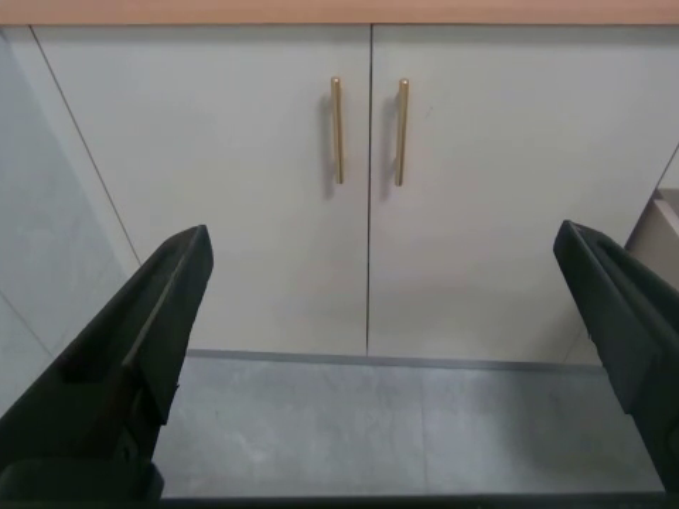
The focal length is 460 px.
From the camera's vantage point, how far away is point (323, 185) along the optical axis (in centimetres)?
68.0

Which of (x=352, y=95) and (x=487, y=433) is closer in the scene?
(x=352, y=95)

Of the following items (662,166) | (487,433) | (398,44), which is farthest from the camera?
(487,433)

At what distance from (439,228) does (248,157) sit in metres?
0.31

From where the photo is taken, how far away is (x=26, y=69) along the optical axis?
591 millimetres

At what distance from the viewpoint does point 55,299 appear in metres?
0.66

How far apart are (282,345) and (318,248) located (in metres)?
0.29

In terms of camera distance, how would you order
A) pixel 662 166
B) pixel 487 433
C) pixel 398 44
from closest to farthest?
pixel 398 44
pixel 662 166
pixel 487 433

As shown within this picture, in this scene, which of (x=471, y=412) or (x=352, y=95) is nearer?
(x=352, y=95)

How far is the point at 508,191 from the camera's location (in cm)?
66.9

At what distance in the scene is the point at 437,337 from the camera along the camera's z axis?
91.7 cm

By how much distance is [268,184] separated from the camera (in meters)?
0.68

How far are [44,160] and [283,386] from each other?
0.66 metres

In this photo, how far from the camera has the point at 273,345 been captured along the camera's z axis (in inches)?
37.77

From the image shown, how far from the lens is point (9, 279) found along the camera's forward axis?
1.893ft

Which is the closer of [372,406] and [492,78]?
[492,78]

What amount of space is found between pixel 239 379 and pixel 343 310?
350 millimetres

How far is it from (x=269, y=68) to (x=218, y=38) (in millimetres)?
66

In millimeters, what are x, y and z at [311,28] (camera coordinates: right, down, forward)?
(-32, -260, 532)

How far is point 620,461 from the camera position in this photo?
88.7cm

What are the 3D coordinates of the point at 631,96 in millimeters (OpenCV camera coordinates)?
(367, -198, 560)

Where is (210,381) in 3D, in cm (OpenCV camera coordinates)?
(-29.7, 29.3, 105.4)

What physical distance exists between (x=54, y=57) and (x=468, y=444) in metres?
0.96
